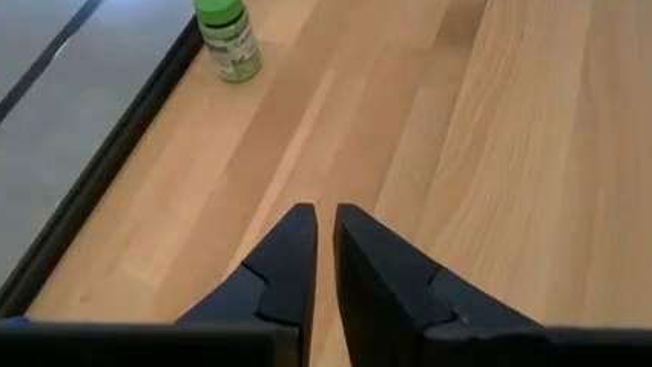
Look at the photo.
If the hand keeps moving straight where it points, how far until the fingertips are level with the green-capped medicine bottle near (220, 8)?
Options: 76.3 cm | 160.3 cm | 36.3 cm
36.3 cm
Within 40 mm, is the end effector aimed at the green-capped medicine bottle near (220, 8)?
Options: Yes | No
No
